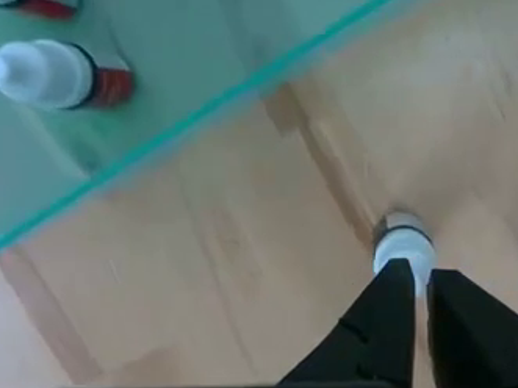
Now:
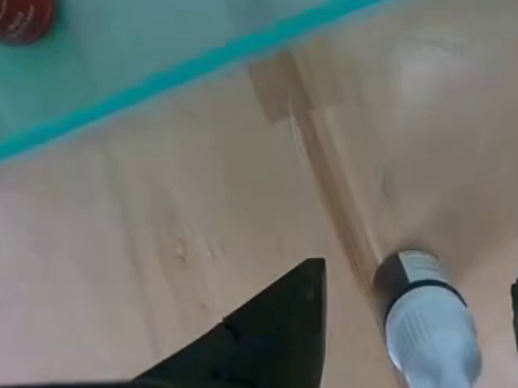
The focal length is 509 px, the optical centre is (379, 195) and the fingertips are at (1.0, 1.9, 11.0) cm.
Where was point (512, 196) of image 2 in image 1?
[465, 160]
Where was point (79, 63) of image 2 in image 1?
[148, 113]
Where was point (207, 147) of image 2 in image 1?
[241, 160]
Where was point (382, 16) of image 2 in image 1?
[347, 44]
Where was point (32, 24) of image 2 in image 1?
[119, 93]
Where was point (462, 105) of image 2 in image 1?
[418, 100]
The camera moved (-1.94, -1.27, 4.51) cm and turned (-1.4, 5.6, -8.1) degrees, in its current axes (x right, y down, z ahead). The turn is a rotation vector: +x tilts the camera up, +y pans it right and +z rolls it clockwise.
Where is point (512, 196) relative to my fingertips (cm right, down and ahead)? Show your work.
Match in image 1: (465, 160)
Lens distortion: small
Corrected for the turn = (465, 160) rotated by (1.4, -5.6, 8.1) degrees = (420, 157)
Parallax in x = 420 − 512 = -92 px
Pixels from centre = 420 − 379 = 41 px
Depth = (focal length × move right − pixels from centre × move ahead) ÷ parallax = (509 × (-1.94) − 41 × 4.51) ÷ (-92) = (-987.46 − 184.91) ÷ (-92) = -1172.37 ÷ (-92) = 12.7 cm
Right of the camera = (x − centre x) × depth ÷ focal length = (512 − 379) × 12.7 ÷ 509 = 3.3 cm
Down from the camera = (y − centre y) × depth ÷ focal length = (196 − 195) × 12.7 ÷ 509 = 0.0 cm
Offset = (right, down, depth) − fingertips = (3.3, 0.0, 12.7) − (1.0, 1.9, 11.0) = (2.3, -1.9, 1.7) cm
Is that point where the fingertips would close? no
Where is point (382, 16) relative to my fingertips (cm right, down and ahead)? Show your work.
Match in image 1: (347, 44)
Lens distortion: small
Corrected for the turn = (347, 44) rotated by (1.4, -5.6, 8.1) degrees = (319, 22)
Parallax in x = 319 − 382 = -63 px
Pixels from centre = 319 − 379 = -60 px
Depth = (focal length × move right − pixels from centre × move ahead) ÷ parallax = (509 × (-1.94) − (-60) × 4.51) ÷ (-63) = (-987.46 − (-270.6)) ÷ (-63) = -716.86 ÷ (-63) = 11.4 cm
Right of the camera = (x − centre x) × depth ÷ focal length = (382 − 379) × 11.4 ÷ 509 = 0.1 cm
Down from the camera = (y − centre y) × depth ÷ focal length = (16 − 195) × 11.4 ÷ 509 = -4.0 cm
Offset = (right, down, depth) − fingertips = (0.1, -4.0, 11.4) − (1.0, 1.9, 11.0) = (-0.9, -5.9, 0.4) cm
Is that point where the fingertips would close? no
